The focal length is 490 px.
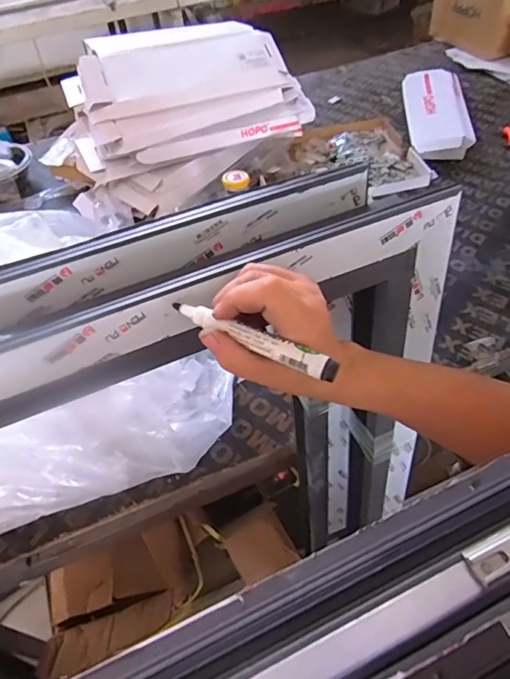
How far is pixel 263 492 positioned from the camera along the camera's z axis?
1.295 m

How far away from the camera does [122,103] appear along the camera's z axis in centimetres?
110.8

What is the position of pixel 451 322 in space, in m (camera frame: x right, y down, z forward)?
(0.389, -0.033, 0.975)

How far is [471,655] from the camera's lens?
8.53 inches

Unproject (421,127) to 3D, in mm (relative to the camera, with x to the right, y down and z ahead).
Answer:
(492, -628, 1457)

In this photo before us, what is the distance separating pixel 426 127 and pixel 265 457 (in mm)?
1138

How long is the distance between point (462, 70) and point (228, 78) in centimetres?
94.2

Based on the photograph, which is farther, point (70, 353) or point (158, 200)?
point (158, 200)

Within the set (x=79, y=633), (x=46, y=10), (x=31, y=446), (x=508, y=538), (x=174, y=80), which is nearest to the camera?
(x=508, y=538)

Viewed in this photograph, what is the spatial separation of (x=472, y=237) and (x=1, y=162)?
117.0 centimetres

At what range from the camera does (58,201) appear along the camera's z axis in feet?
4.262

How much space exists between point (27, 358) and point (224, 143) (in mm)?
1055

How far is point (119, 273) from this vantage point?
15.75 inches

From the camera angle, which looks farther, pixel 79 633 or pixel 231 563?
pixel 231 563

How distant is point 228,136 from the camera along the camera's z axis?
4.114 ft

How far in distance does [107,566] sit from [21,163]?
1.064 metres

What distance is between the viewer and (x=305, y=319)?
1.069ft

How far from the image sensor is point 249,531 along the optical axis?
124.6 cm

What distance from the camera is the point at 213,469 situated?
0.801 m

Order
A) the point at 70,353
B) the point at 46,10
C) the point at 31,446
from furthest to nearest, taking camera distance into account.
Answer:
the point at 46,10, the point at 31,446, the point at 70,353

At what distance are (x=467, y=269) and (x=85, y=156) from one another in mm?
934

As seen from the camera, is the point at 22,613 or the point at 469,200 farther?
the point at 22,613

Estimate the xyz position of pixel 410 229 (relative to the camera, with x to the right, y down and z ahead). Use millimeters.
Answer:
(131, -92, 415)
